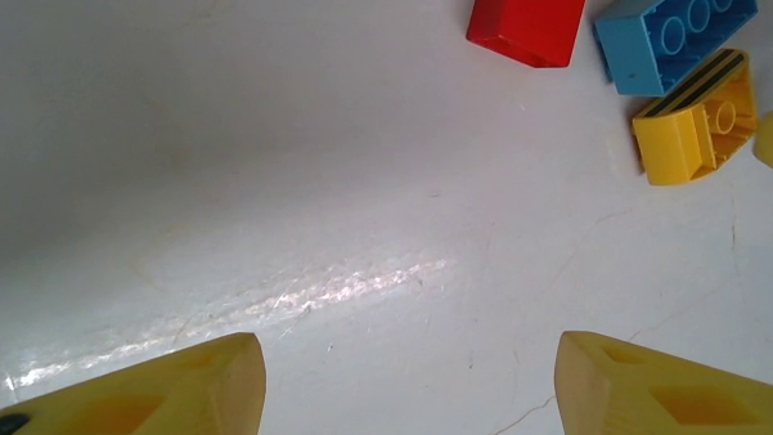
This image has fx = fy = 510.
Q1. Going to the curved yellow brick at (696,120) and then back again, does the gripper move rightward first, in the camera's view?
A1. yes

Q2. To open up the sideways distance to the curved yellow brick at (696,120), should the arm shift left or right as seen by the wrist camera?
A2. left

